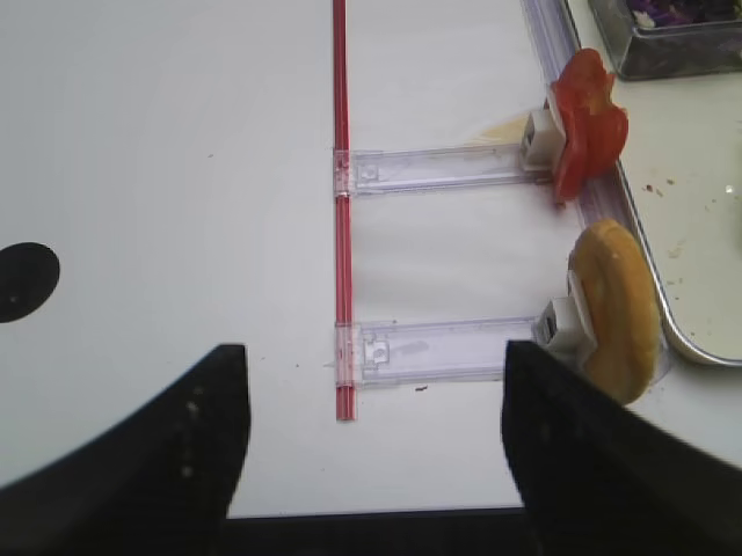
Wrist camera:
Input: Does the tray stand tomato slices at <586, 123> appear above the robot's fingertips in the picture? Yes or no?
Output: yes
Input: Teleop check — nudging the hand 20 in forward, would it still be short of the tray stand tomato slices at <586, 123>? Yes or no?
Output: no
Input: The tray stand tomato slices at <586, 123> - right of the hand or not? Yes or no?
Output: yes
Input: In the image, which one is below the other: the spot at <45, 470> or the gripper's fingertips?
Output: the spot at <45, 470>
